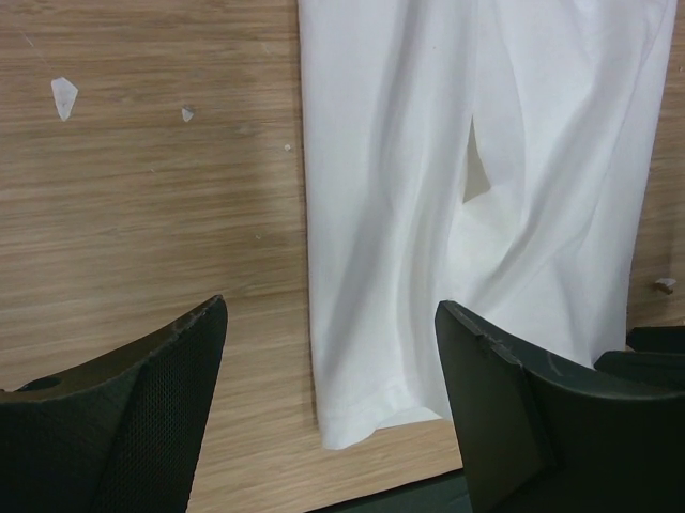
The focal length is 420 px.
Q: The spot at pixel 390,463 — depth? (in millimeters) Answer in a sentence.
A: The z-distance from the camera to the spot at pixel 390,463 is 239 millimetres.
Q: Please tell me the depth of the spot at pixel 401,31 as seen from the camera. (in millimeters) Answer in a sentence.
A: Looking through the camera, the spot at pixel 401,31 is about 197 millimetres away.
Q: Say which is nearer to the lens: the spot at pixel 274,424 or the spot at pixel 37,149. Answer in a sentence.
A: When the spot at pixel 274,424 and the spot at pixel 37,149 are compared by distance to the camera, the closer is the spot at pixel 37,149.
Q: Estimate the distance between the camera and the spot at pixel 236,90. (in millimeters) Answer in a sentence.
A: The photo places the spot at pixel 236,90 at a depth of 184 millimetres.
